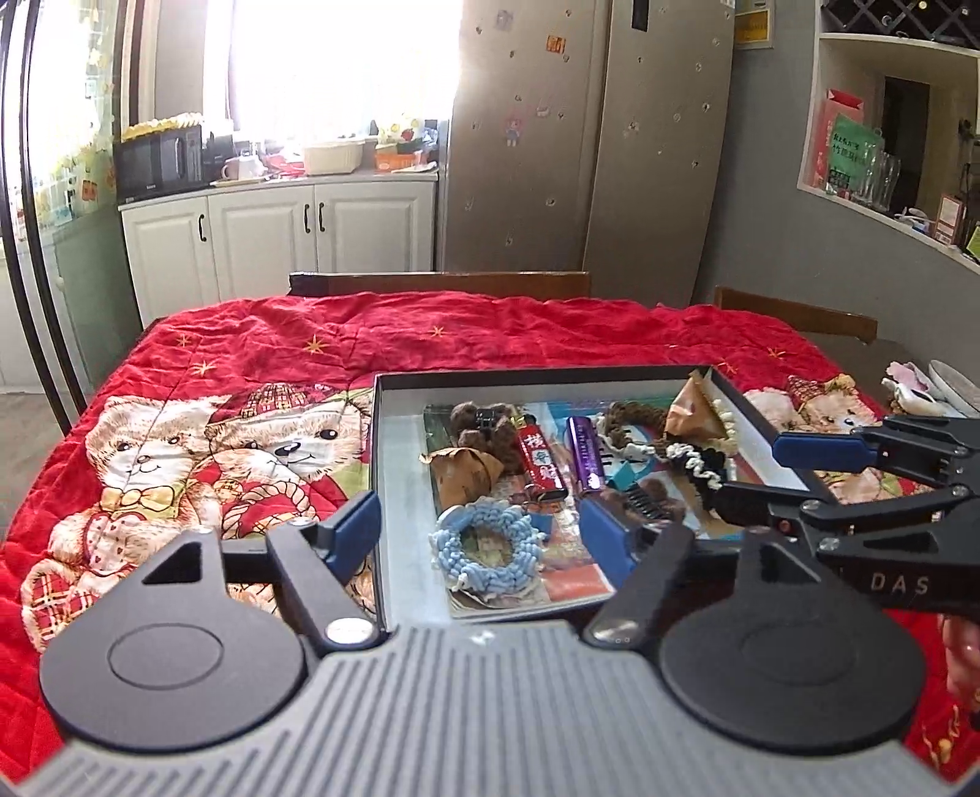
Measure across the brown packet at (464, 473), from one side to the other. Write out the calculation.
True size ≈ 3.5 cm
Edges: (457, 447), (472, 501)
Size in pixels = √((472 − 457)² + (501 − 447)²) = 56 px
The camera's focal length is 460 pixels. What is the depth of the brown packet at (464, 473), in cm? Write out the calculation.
Distance = focal length × true size / size in pixels = 460 × 3.5 / 56 = 28.8 cm
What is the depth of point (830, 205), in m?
0.93
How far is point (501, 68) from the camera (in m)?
1.06
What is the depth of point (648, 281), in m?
1.48
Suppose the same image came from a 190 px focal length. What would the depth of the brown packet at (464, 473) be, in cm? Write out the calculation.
Distance = focal length × true size / size in pixels = 190 × 3.5 / 56 = 11.9 cm
